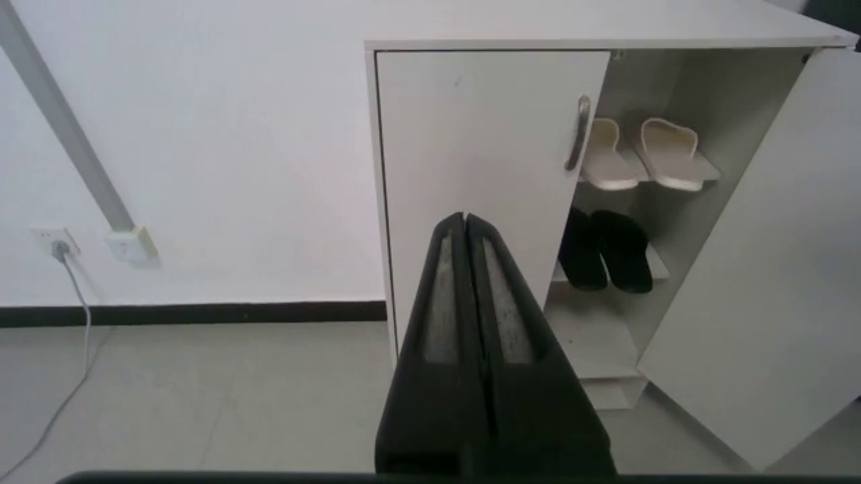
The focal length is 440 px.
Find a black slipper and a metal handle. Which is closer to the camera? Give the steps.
Black slipper: at (623, 241), depth: about 92.2 cm
Metal handle: at (584, 106), depth: about 55.1 cm
Depths: 55.1 < 92.2
Answer: metal handle
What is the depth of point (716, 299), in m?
0.76
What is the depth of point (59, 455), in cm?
101.5
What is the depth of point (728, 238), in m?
0.71
